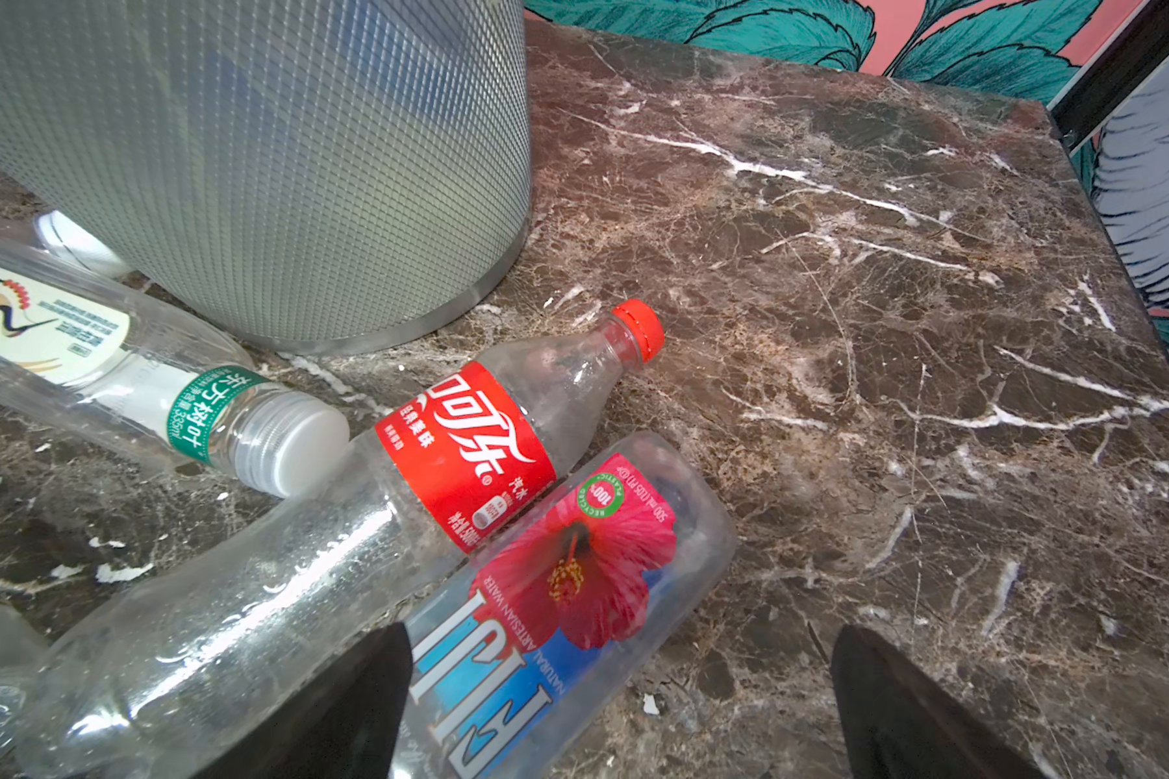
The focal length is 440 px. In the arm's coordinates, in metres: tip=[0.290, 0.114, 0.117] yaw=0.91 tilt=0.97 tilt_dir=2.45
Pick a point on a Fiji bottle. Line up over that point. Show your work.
Fiji bottle: at (540, 641)
Where the gripper would land: (606, 655)
Gap right in the image: about -0.020 m
Gap up in the image: about 0.003 m
Image right, in the arm's axes = (cos(yaw), sin(yaw)) = (cos(0.91), sin(0.91)) = (0.614, 0.790)
Image up, in the arm's axes = (-sin(yaw), cos(yaw)) = (-0.790, 0.614)
Move = gap right * image right + gap up * image up = -0.020 * (0.614, 0.790) + 0.003 * (-0.790, 0.614) = (-0.015, -0.014) m
Goal = tip + move = (0.290, 0.114) + (-0.015, -0.014) = (0.275, 0.100) m
Distance to move = sqrt((-0.015)^2 + (-0.014)^2) = 0.021 m
Lined up before moving (within 0.02 m)? 0.021 >= 0.02, so no
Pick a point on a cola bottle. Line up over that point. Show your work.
Cola bottle: at (473, 452)
Where the gripper would land: (606, 655)
Gap right in the image: about -0.049 m
Gap up in the image: about 0.062 m
Image right, in the arm's axes = (cos(yaw), sin(yaw)) = (cos(0.91), sin(0.91)) = (0.614, 0.790)
Image up, in the arm's axes = (-sin(yaw), cos(yaw)) = (-0.790, 0.614)
Move = gap right * image right + gap up * image up = -0.049 * (0.614, 0.790) + 0.062 * (-0.790, 0.614) = (-0.079, -0.001) m
Goal = tip + move = (0.290, 0.114) + (-0.079, -0.001) = (0.211, 0.113) m
Distance to move = sqrt((-0.079)^2 + (-0.001)^2) = 0.079 m
Lined up before moving (within 0.02 m)? 0.079 >= 0.02, so no
